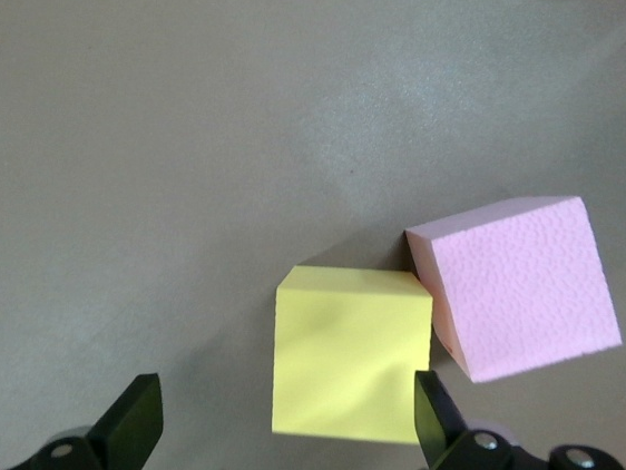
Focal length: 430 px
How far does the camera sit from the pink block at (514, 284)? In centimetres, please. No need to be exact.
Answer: 17 cm
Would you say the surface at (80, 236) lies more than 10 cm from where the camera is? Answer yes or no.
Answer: Yes
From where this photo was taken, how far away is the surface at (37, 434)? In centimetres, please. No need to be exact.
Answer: 25 cm
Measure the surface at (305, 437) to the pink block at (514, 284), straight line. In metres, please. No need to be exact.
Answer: 0.14 m
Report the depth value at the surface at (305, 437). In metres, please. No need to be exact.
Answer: 0.24 m
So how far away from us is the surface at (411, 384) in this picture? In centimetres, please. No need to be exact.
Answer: 17 cm
